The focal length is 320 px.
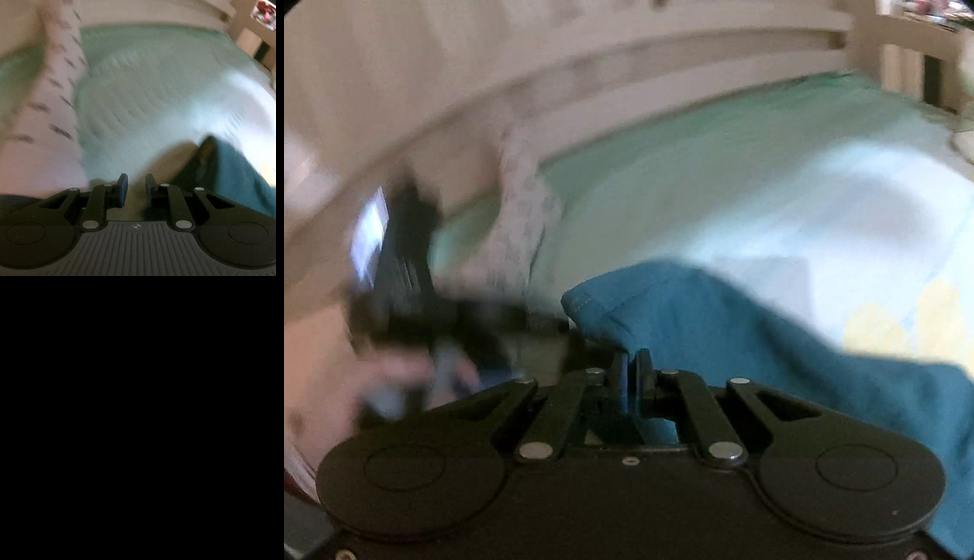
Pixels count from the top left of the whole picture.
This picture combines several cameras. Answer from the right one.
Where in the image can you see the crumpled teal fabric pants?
(780, 344)

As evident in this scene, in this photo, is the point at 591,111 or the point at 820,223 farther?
the point at 591,111

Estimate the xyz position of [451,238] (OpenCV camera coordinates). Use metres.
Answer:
(-0.348, -0.098, 0.543)

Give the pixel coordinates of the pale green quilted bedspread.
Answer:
(758, 172)

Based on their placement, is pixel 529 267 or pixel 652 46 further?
pixel 652 46

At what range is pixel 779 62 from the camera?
641mm

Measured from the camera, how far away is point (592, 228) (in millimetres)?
431

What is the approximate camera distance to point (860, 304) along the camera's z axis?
23.5 centimetres

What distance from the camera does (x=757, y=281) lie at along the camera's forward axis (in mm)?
290

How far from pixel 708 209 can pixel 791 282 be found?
0.159m

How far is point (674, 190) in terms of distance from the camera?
0.449 m

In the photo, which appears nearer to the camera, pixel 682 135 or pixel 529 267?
pixel 529 267

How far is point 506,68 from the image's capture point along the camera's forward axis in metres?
0.439

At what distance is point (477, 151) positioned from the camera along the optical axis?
1.663 feet

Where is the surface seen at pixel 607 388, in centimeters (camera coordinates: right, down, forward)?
(-0.8, 3.1, 9.7)

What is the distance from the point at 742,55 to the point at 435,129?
695 millimetres

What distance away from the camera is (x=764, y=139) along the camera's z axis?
0.510 m

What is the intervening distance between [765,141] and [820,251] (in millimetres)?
313

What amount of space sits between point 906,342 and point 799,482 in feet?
0.808
